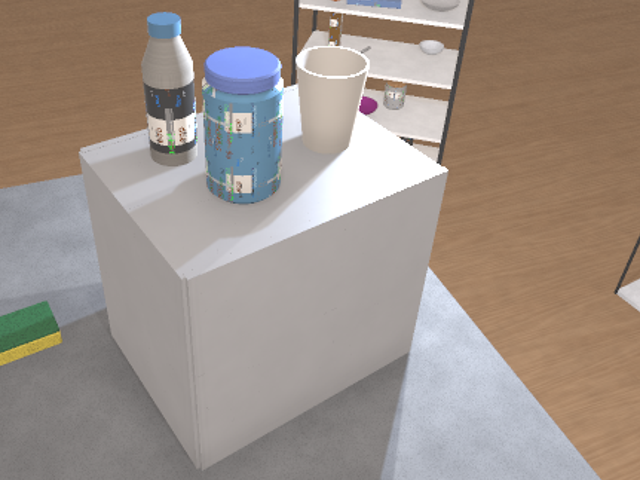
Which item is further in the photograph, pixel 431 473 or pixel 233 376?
pixel 431 473

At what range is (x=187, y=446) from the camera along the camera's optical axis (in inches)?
28.85

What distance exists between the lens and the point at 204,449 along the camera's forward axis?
0.711m

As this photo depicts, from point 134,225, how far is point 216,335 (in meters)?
0.124

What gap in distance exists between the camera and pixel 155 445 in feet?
2.462

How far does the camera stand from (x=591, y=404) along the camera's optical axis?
194.6cm

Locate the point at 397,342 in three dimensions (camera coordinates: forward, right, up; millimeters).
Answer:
(844, 92, -124)

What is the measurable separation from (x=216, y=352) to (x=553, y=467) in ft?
1.308

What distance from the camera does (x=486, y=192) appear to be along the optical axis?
2694mm

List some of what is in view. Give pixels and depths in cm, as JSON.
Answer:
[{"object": "sponge", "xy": [20, 333], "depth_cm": 82.0}, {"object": "bottle", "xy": [170, 92], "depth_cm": 62.5}, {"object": "jar", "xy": [242, 124], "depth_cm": 57.5}, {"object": "cup", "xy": [330, 95], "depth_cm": 65.9}]

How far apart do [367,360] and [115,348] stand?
31.3 centimetres

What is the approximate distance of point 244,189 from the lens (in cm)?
61.9

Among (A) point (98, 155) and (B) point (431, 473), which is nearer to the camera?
(A) point (98, 155)

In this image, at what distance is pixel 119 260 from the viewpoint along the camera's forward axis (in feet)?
2.302

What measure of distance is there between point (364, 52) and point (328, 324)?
6.569ft

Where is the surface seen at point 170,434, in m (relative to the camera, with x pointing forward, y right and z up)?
(0.762, -0.167, -0.215)

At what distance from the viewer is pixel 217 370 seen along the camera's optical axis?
0.649 metres
